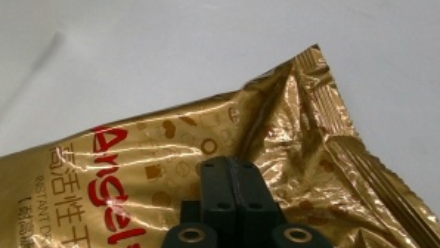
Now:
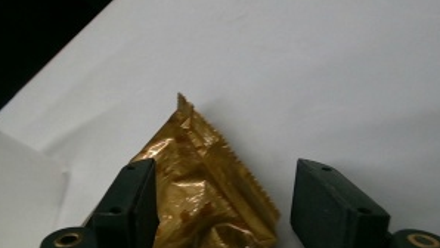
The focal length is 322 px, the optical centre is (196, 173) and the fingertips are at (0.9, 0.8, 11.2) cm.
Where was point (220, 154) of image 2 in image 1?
[357, 151]
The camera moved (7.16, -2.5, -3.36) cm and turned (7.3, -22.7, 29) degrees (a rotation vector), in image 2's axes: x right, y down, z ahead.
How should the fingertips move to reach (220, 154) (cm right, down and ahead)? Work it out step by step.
Same point in image 1: (357, 151)
Lens distortion: small
Without the rotation = (357, 151) rotated by (-7.3, 22.7, -29) degrees = (521, 53)
Parallax in x = 521 - 220 = 301 px
Pixels from centre = 521 - 196 = 325 px
Depth = (focal length * move right - pixels from centre * move ahead) / parallax = (322 * 7.16 - 325 * (-3.36)) / 301 = (2305.52 - (-1092)) / 301 = 3397.52 / 301 = 11.3 cm
Right of the camera = (x - centre x) * depth / focal length = (220 - 196) * 11.3 / 322 = 0.8 cm
Down from the camera = (y - centre y) * depth / focal length = (154 - 173) * 11.3 / 322 = -0.7 cm
From the fingertips = (right, down, depth) - fingertips = (0.8, -0.7, 11.3) - (0.9, 0.8, 11.2) = (-0.1, -1.5, 0.1) cm
Is that point where the fingertips would close? maybe
